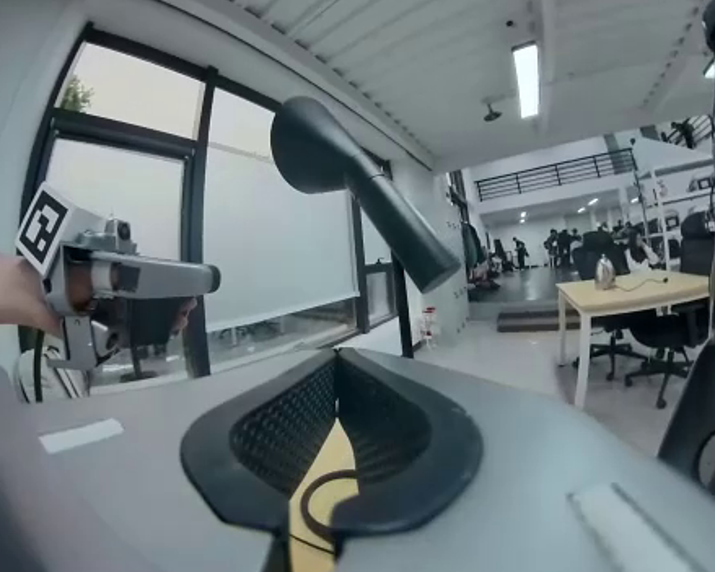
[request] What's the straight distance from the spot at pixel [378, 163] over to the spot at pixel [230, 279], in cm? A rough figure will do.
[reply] approximately 256 cm
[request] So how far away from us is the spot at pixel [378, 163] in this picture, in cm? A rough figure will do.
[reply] approximately 309 cm
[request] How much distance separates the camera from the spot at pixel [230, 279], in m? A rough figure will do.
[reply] approximately 1.51 m
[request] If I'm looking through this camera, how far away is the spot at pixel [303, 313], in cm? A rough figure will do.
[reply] approximately 209 cm
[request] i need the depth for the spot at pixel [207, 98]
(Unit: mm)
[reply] approximately 1149 mm
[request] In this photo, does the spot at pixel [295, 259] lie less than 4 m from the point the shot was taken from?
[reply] yes
